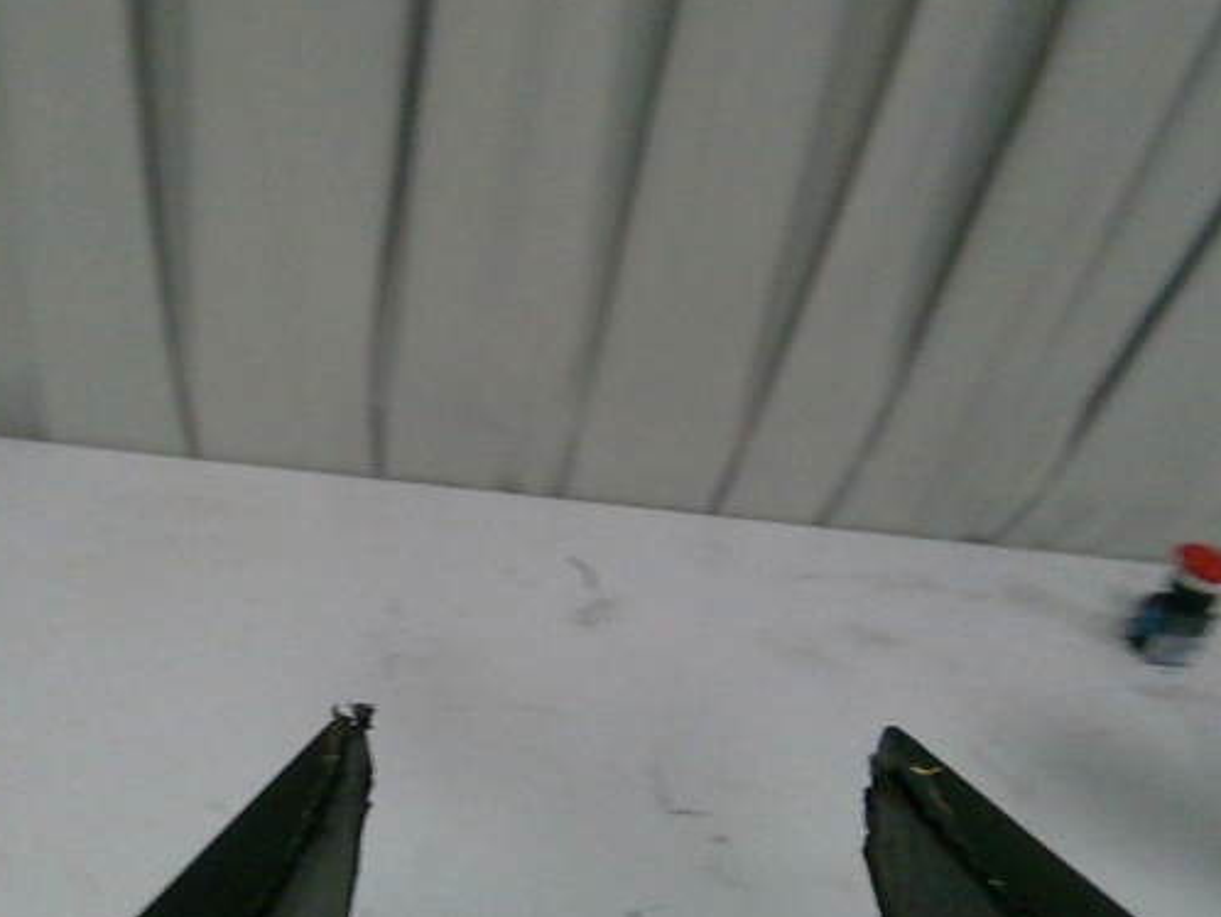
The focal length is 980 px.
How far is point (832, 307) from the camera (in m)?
0.588
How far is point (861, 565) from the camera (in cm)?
67.9
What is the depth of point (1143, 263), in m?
0.573
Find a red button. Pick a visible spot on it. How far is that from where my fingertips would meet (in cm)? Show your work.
Where the fingertips would meet: at (605, 720), depth ≈ 10.2 cm
Red button: at (1185, 601), depth ≈ 60.7 cm
Ahead = object depth - fingertip depth = 60.7 - 10.2 = 50.5 cm
Right of the fingertips ≈ 40.8 cm
Down from the fingertips ≈ 3.4 cm
Distance = sqrt(ahead^2 + right^2 + down^2) = sqrt(50.5^2 + 40.8^2 + 3.4^2) = 65.0 cm
